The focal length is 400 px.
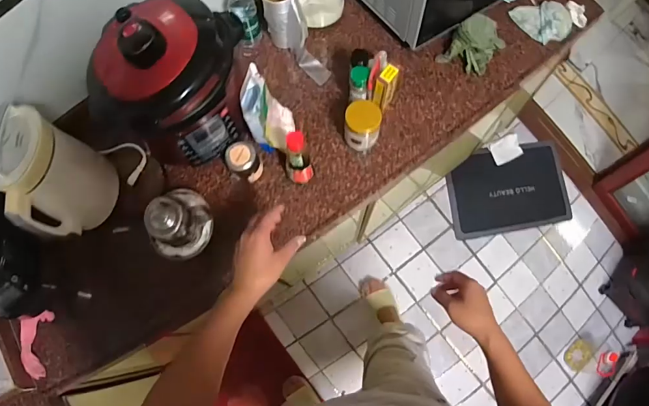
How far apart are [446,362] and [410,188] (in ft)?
2.25

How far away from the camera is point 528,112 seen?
61.52 inches

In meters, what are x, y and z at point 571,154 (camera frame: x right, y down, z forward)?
(1.094, -0.173, 1.533)

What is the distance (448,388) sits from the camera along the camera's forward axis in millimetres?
1344

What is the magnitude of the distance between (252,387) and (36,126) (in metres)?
1.07

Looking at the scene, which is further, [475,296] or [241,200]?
[241,200]

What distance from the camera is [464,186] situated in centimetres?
153.5

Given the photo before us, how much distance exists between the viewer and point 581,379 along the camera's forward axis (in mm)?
1279

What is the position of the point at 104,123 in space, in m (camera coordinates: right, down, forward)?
(-0.414, -0.136, 0.664)

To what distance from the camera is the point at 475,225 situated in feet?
4.94

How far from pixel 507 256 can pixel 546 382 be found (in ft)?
1.84

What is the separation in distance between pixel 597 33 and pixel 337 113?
1.83 metres

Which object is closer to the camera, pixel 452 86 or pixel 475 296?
pixel 475 296

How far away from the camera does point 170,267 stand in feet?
3.75

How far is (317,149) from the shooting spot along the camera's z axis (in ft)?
2.67

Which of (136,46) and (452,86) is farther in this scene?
(452,86)

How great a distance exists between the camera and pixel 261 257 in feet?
1.87

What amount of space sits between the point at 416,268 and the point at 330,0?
40.05 inches

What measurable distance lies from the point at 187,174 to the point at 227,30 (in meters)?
0.31

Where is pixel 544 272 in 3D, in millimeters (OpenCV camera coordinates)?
(877, 309, 1438)

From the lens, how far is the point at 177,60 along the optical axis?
0.57m
